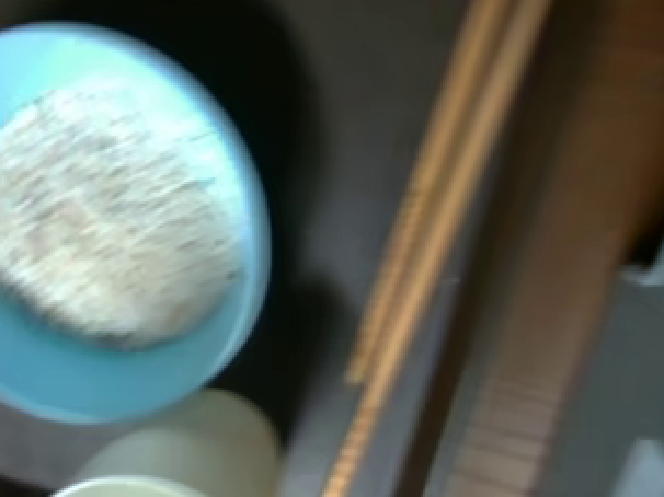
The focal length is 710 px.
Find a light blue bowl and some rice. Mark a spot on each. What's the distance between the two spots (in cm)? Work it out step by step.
Light blue bowl: at (69, 379), depth ≈ 24.7 cm
Rice: at (101, 226), depth ≈ 24.4 cm
Offset across the image ≈ 5.4 cm
Depth offset = 24.7 - 24.4 = 0.3 cm
Straight-line distance = √(offset across the image² + depth offset²) = √(5.4² + 0.3²) = 5.4 cm
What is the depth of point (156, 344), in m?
0.260
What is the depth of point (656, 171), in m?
0.223
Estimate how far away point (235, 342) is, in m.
0.215
